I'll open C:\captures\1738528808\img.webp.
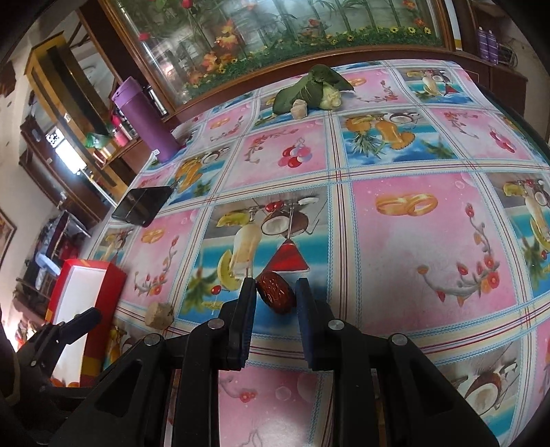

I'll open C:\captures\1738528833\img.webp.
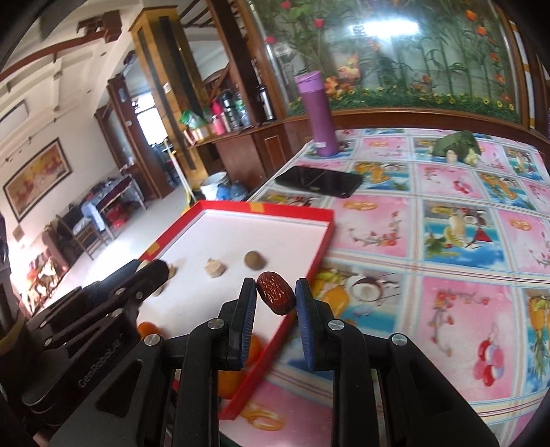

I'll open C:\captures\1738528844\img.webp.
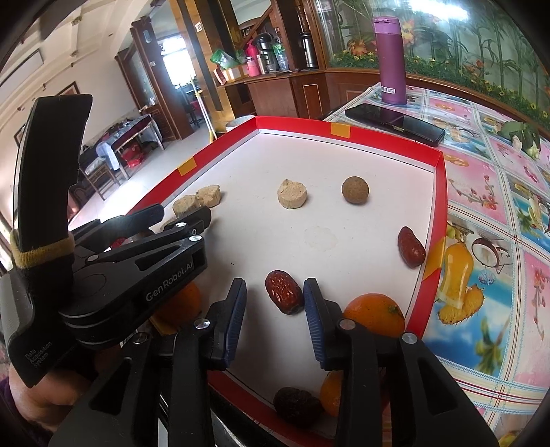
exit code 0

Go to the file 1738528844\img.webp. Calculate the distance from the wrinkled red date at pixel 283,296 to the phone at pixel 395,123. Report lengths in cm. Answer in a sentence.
They're about 30.2 centimeters apart.
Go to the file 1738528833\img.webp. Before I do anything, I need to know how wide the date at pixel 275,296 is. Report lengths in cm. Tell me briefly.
1.8 centimeters, roughly.
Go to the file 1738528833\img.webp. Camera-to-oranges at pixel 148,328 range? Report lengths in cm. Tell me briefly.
Estimated at 18.6 centimeters.
